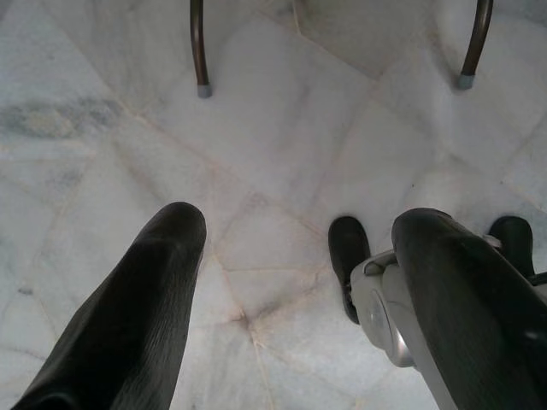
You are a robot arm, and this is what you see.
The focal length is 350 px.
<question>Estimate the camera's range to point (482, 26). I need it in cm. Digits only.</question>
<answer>52.5</answer>
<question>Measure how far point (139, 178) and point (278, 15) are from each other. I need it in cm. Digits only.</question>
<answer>40.1</answer>
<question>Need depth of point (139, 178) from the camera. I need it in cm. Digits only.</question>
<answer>66.4</answer>
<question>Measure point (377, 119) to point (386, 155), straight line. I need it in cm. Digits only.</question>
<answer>6.8</answer>
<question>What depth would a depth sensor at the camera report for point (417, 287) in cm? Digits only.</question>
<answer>8.9</answer>
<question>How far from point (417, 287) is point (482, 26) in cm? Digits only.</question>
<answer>59.3</answer>
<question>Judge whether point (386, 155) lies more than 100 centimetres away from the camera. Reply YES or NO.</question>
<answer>NO.</answer>
